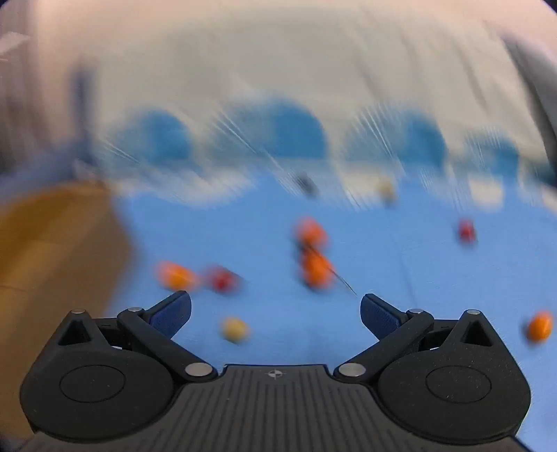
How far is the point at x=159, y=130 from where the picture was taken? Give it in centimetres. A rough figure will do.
55
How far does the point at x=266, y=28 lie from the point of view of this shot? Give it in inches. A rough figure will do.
18
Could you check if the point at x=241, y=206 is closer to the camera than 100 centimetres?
Yes.
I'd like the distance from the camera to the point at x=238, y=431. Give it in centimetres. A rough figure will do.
4
